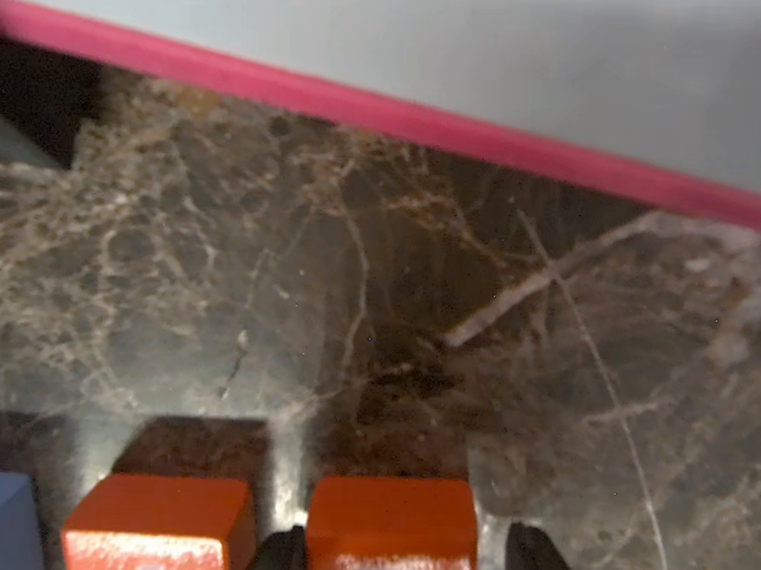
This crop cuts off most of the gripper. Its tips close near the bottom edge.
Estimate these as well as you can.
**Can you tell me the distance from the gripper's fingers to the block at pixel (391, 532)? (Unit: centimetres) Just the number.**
1

